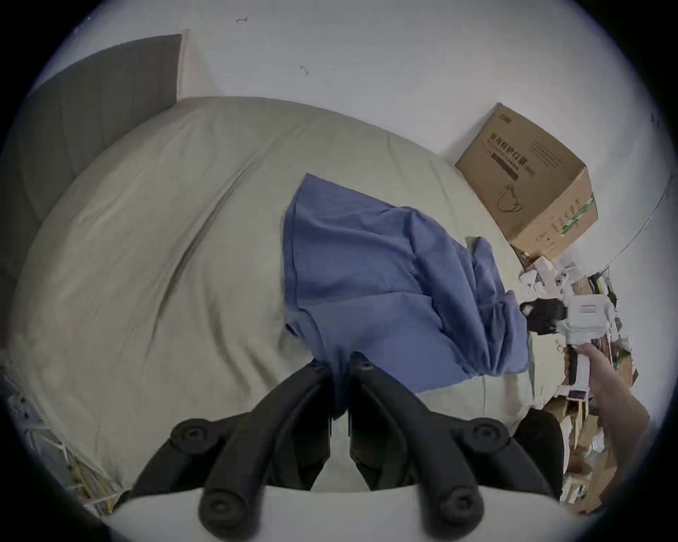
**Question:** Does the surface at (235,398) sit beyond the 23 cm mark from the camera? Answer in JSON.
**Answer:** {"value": false}

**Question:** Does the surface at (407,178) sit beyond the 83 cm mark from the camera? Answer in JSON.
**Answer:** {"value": false}

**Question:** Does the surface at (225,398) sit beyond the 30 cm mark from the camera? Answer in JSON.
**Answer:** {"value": false}

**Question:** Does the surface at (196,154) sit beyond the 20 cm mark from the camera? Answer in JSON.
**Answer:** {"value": true}

